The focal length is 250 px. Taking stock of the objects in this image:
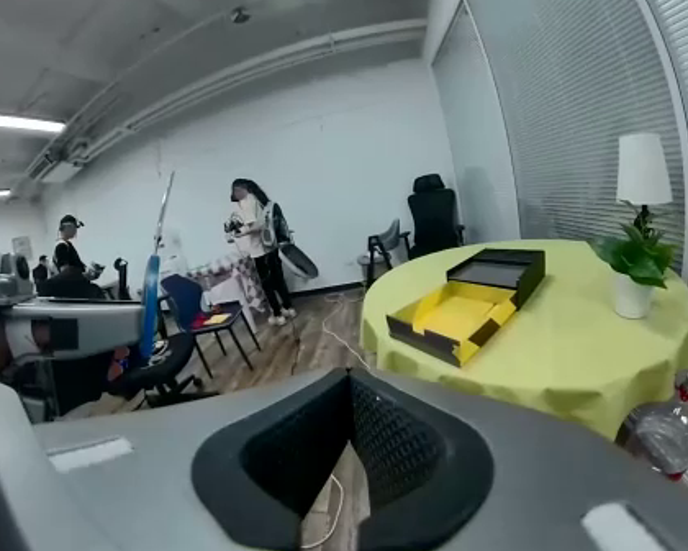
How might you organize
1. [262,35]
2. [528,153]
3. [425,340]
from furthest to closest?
[262,35] > [528,153] > [425,340]

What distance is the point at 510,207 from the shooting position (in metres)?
1.461

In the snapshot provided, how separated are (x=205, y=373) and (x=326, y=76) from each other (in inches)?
132.78

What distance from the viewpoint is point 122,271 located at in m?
2.983

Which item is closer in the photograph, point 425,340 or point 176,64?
point 425,340

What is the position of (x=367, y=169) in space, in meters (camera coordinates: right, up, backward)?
(0.273, 1.214, -2.662)

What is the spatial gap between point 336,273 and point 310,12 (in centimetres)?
311.3

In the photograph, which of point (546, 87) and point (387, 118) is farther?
point (387, 118)

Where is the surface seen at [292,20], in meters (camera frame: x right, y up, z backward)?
(-0.608, 2.805, -1.872)

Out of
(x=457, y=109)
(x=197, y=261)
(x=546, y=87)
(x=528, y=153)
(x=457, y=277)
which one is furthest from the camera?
(x=197, y=261)

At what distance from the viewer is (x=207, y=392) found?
163.9 cm

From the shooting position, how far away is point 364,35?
1.782 meters

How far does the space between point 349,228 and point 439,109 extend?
1761 millimetres

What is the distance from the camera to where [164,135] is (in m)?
2.846

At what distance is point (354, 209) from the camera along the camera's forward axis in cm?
282.7

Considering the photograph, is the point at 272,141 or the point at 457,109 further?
the point at 272,141

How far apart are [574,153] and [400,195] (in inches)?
78.67

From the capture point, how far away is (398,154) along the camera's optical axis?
2.550 meters

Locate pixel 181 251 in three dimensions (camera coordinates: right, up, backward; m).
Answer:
(-2.442, 0.299, -3.323)

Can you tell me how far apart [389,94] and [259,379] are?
3.115 metres

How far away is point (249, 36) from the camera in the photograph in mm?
2070

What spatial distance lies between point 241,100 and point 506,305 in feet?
11.657

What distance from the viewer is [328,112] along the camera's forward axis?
2524 mm
